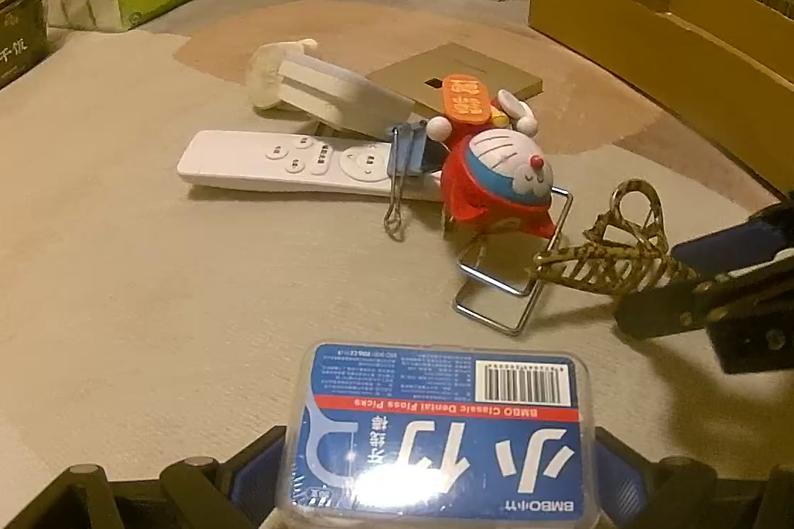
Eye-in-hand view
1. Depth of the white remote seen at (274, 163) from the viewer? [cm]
roughly 25.4 cm
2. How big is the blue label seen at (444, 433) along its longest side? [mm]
roughly 73 mm
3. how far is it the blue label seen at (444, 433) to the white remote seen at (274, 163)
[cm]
roughly 18.2 cm
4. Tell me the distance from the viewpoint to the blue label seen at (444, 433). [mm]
roughly 131 mm
